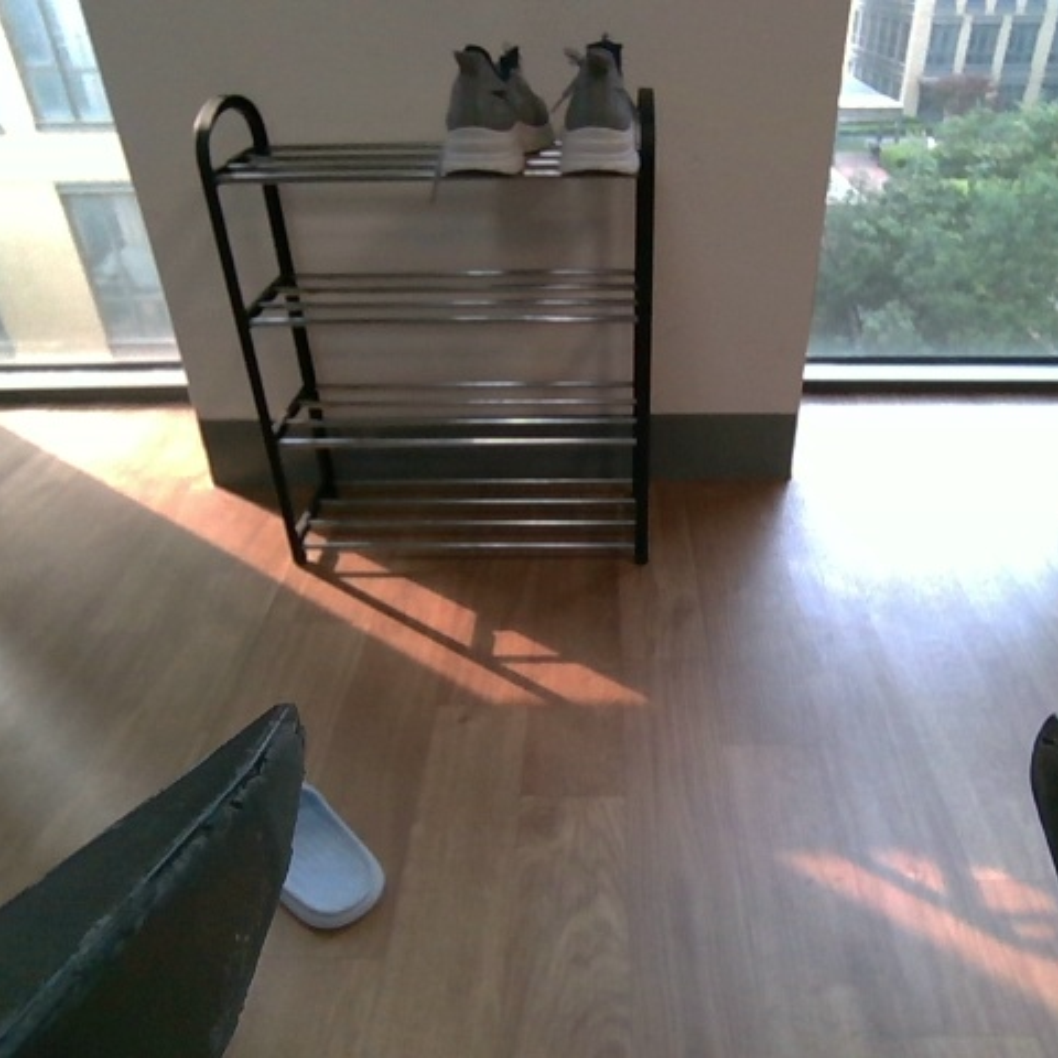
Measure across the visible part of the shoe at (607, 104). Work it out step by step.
True span ~ 7.2 cm
Edges: (567, 104), (633, 104)
Span in pixels = 633 - 567 = 66 px
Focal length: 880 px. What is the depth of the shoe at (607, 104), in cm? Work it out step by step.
Distance from the camera = focal length * true span / span in pixels = 880 * 7.2 / 66 = 96.0 cm
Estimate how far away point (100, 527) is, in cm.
124.5
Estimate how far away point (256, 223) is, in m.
1.180
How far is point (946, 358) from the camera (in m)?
1.676
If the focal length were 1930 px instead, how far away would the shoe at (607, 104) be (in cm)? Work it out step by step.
Distance from the camera = focal length * true span / span in pixels = 1930 * 7.2 / 66 = 210.5 cm
